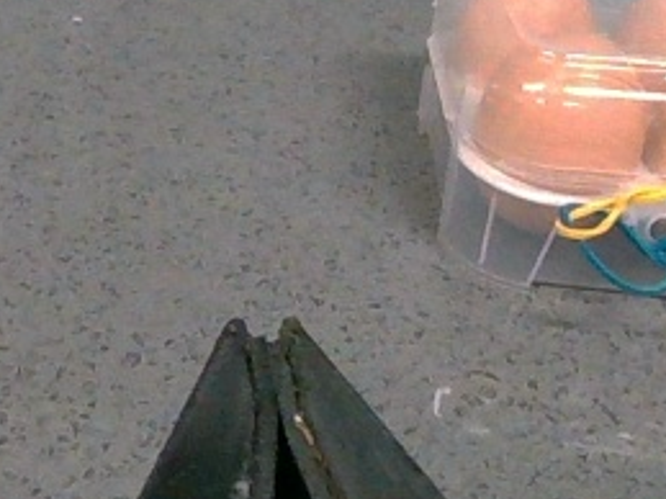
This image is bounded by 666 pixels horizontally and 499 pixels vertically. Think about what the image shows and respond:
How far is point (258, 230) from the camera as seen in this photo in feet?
0.954

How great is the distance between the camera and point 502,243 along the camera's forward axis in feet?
0.924

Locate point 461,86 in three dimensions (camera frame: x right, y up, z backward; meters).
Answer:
(0.035, 0.045, -0.290)

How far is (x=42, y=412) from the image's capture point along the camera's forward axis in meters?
0.226

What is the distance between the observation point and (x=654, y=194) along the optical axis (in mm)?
266

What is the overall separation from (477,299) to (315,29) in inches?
6.23

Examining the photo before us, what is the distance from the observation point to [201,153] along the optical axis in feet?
1.044

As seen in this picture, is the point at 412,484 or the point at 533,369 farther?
the point at 533,369

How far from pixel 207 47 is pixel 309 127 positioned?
63 millimetres

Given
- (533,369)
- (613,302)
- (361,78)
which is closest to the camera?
(533,369)

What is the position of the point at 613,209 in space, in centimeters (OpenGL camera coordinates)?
(6.7, 1.0, -26.4)

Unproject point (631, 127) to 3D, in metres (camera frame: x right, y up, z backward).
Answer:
(0.072, 0.031, -0.265)

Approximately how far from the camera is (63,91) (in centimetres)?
33.5

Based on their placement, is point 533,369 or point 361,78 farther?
point 361,78

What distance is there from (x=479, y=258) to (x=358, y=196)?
0.043 m

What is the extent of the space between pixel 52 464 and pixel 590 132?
0.151m

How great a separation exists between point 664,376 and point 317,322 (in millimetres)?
85

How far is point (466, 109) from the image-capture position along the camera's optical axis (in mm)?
285

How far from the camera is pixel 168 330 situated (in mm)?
253

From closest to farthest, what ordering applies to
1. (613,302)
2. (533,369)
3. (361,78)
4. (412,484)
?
1. (412,484)
2. (533,369)
3. (613,302)
4. (361,78)

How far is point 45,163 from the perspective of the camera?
11.82 inches

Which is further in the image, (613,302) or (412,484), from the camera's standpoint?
(613,302)

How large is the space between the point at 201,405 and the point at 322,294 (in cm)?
18.8
